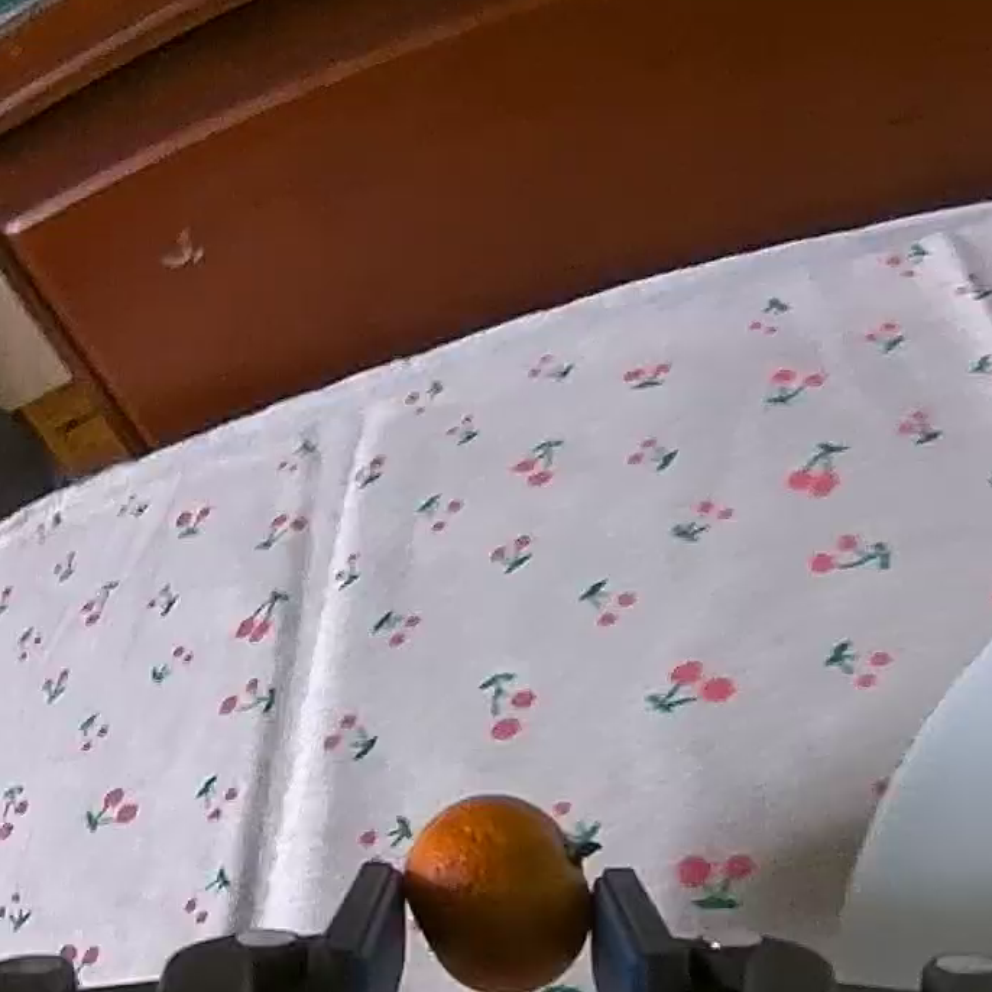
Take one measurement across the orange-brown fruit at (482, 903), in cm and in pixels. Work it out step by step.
True span ≈ 2.1 cm
Opposite edges: (425, 936), (570, 854)
Apparent span = √((570 - 425)² + (936 - 854)²) = 167 px
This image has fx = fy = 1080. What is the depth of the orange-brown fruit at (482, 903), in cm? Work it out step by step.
Depth = focal length × true span / apparent span = 1080 × 2.1 / 167 = 13.6 cm
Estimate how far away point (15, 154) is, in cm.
30.8
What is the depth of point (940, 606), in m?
0.22
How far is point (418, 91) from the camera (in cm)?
29.1
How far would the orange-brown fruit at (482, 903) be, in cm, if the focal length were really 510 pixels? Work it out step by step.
Depth = focal length × true span / apparent span = 510 × 2.1 / 167 = 6.4 cm
